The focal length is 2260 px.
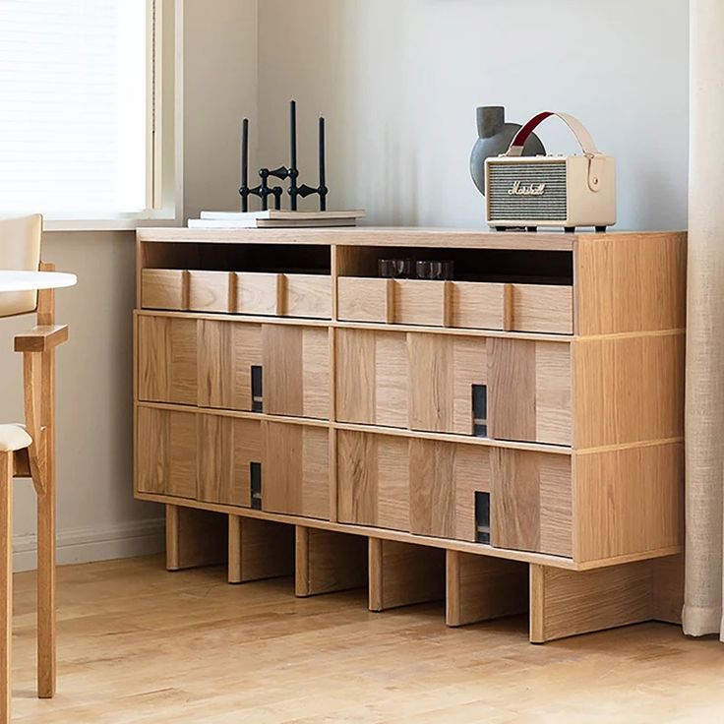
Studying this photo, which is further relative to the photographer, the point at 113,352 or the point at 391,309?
the point at 113,352

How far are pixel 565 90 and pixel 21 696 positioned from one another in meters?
1.94

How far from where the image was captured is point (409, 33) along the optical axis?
5.70 m

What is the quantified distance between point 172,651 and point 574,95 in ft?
5.14

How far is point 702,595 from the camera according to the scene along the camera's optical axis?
15.2 ft

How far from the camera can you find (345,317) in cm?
500

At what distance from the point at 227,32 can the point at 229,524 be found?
1499mm

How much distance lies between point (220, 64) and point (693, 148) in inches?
78.6

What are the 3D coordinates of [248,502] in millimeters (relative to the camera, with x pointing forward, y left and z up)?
(5388, 271, -334)

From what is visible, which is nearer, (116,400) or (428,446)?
(428,446)

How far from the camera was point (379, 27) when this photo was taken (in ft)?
19.1

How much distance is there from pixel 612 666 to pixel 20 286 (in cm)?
157

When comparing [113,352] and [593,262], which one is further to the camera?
[113,352]

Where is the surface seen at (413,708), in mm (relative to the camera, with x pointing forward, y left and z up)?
(3965, -91, -608)

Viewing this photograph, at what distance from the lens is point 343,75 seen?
19.6 feet

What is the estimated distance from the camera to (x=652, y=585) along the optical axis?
4.91m

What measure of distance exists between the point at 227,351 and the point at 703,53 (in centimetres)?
149

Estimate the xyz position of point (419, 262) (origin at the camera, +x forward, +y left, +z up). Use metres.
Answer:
(4.90, -0.12, 0.22)

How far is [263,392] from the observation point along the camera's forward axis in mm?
5309

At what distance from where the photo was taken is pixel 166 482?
5688mm

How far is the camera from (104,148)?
5.96m
